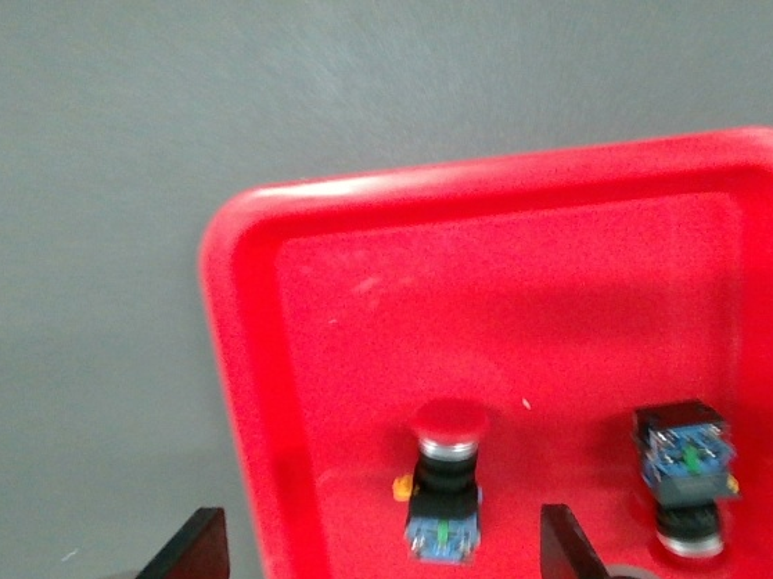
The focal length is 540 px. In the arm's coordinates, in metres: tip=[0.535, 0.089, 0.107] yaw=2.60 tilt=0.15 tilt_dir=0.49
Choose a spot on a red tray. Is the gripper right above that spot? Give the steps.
Red tray: pixel (568, 290)
Going straight down, the gripper lands at: (415, 419)
Gap right in the picture ≈ 0.073 m
Gap up in the picture ≈ 0.063 m
Picture right, in the arm's axes = (cos(yaw), sin(yaw)) = (cos(2.60), sin(2.60)) = (-0.857, 0.516)
Picture up, in the arm's axes = (-sin(yaw), cos(yaw)) = (-0.516, -0.857)
Move = gap right × picture right + gap up × picture up = 0.073 × (-0.857, 0.516) + 0.063 × (-0.516, -0.857) = (-0.095, -0.016) m
New position = tip + move = (0.535, 0.089) + (-0.095, -0.016) = (0.440, 0.073) m
Distance to move = √((-0.095)² + (-0.016)²) = 0.096 m
Lined up (within 0.02 m)? 0.096 ≥ 0.02, so no
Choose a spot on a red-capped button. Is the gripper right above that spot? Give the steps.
Red-capped button: pixel (445, 421)
Going straight down, the gripper lands at: (415, 419)
Gap right in the picture ≈ 0.015 m
Gap up in the picture ≈ 0.001 m
Picture right, in the arm's axes = (cos(yaw), sin(yaw)) = (cos(2.60), sin(2.60)) = (-0.857, 0.516)
Picture up, in the arm's axes = (-sin(yaw), cos(yaw)) = (-0.516, -0.857)
Move = gap right × picture right + gap up × picture up = 0.015 × (-0.857, 0.516) + 0.001 × (-0.516, -0.857) = (-0.013, 0.007) m
New position = tip + move = (0.535, 0.089) + (-0.013, 0.007) = (0.522, 0.096) m
Distance to move = √((-0.013)² + 0.007²) = 0.015 m
Lined up (within 0.02 m)? 0.015 < 0.02, so yes
